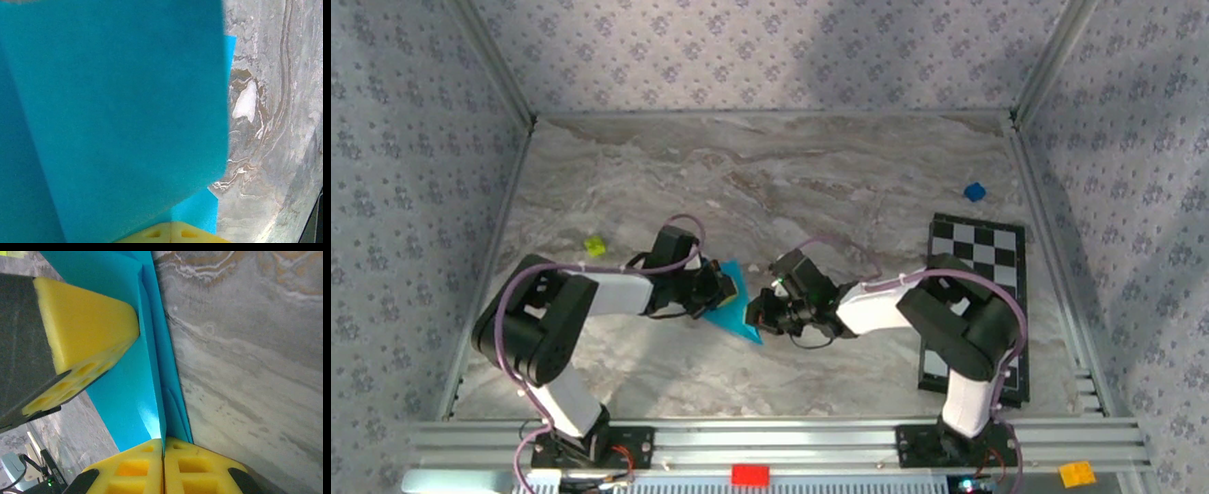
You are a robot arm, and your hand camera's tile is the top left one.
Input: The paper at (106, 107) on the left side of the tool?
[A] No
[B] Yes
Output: [B] Yes
